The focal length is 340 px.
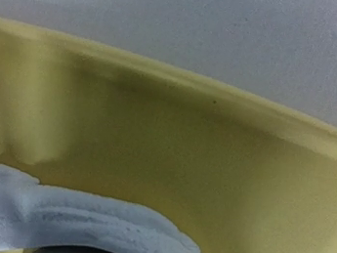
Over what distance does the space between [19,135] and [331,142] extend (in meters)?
0.091

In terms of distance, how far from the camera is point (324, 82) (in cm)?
8.4

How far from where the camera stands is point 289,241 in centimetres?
9.5

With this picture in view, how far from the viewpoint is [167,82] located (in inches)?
3.42

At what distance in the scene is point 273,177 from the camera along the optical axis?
3.57 inches

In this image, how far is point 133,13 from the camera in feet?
0.275

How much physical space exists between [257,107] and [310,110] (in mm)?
15

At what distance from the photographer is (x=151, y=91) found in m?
0.088

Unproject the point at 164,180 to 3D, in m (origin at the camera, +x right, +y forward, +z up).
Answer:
(-0.001, 0.094, -0.015)

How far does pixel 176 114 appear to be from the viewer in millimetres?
89

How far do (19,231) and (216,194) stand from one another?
0.196ft

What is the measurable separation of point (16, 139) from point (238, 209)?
2.74 inches

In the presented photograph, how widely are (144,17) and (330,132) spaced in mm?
59

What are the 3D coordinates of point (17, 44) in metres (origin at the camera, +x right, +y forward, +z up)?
(-0.043, 0.087, 0.024)

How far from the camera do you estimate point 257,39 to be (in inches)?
3.26

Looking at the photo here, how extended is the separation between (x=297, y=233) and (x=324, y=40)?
0.058 metres

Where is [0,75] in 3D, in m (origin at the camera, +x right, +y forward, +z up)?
(-0.049, 0.090, 0.016)

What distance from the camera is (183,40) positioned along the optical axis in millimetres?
85
